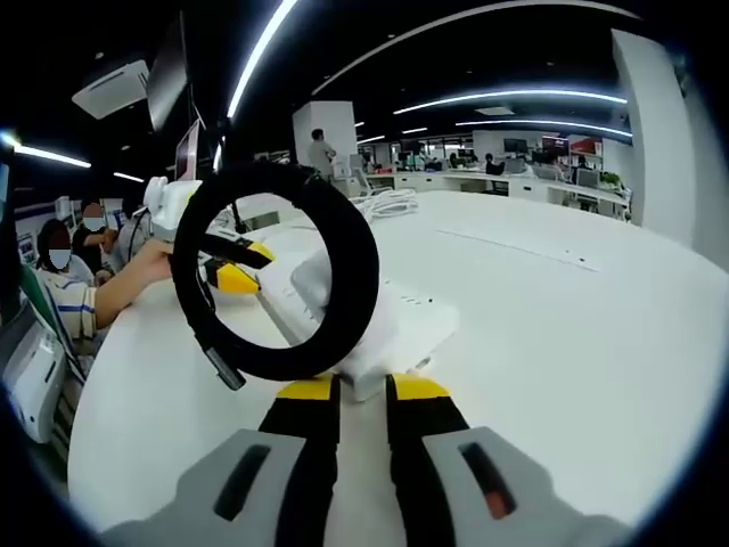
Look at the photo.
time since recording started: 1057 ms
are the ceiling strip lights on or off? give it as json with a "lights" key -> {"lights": "on"}
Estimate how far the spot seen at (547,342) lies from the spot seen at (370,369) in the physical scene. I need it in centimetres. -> 13 centimeters
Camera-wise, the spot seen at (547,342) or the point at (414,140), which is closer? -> the spot seen at (547,342)
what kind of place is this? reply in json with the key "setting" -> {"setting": "open-plan office"}
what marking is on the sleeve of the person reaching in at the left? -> a few dark stripes
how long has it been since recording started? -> 1057 ms
